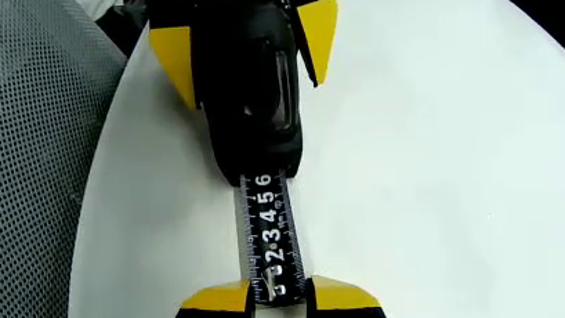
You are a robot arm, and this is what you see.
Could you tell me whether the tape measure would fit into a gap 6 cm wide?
yep
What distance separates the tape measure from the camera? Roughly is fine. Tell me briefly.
Roughly 12 cm.
